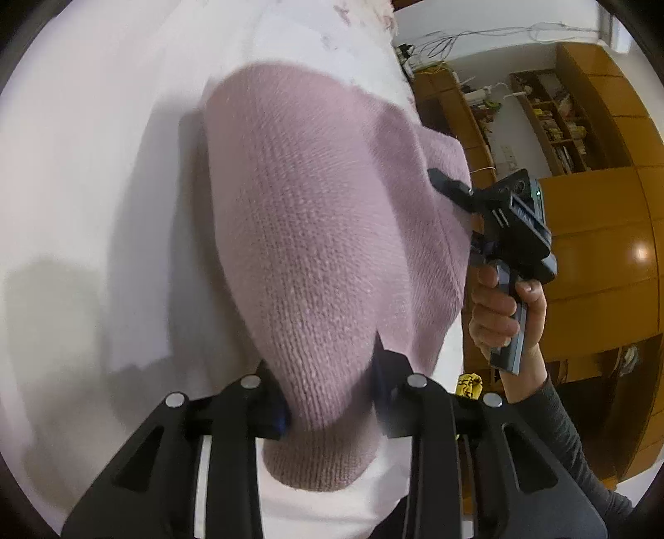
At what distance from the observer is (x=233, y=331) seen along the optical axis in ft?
0.43

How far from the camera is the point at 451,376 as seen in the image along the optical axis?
0.46 m

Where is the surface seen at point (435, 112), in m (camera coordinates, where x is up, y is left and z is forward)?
(1.203, -0.766, 1.527)

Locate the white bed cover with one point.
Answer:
[82,186]

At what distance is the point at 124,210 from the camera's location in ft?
0.29

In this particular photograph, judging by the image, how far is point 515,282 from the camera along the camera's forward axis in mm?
209

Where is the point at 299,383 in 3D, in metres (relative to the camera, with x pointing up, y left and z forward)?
(-0.041, 0.013, 0.088)

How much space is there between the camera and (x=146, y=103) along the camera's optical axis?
0.308ft

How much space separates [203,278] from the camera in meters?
0.12

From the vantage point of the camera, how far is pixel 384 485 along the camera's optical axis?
215 millimetres

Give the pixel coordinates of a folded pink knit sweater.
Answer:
[324, 249]

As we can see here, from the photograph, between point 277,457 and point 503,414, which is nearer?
point 503,414

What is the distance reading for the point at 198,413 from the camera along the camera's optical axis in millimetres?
70

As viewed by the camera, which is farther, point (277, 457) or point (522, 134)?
point (522, 134)

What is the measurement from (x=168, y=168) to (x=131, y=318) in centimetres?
8.0

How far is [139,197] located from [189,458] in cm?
11.4

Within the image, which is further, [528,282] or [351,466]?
[528,282]

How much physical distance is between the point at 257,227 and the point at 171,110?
0.11 metres

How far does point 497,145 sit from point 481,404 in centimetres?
248.4
